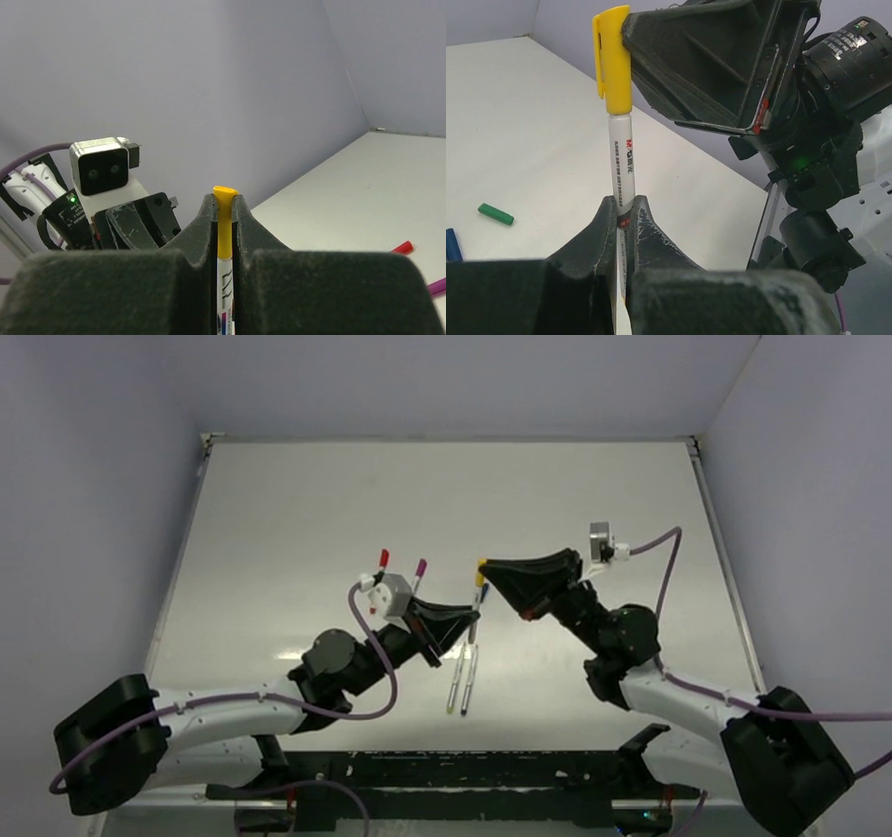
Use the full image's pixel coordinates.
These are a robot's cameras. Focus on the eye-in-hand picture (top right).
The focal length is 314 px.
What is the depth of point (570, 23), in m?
0.806
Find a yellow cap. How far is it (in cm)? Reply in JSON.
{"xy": [612, 59], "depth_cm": 12.4}
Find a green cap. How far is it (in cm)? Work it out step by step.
Location: (495, 214)
Edge pixels: (479, 207), (512, 221)
Apparent span = sqrt((512 - 479)**2 + (221 - 207)**2) = 36 px
Actual span ~ 4.3 cm
Distance = focal length * actual span / apparent span = 314 * 4.3 / 36 = 37.5 cm
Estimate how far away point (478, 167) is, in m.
0.430
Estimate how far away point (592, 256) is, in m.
0.081
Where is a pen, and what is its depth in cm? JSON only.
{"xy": [623, 165], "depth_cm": 13.3}
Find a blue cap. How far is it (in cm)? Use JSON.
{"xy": [451, 245], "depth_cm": 32.7}
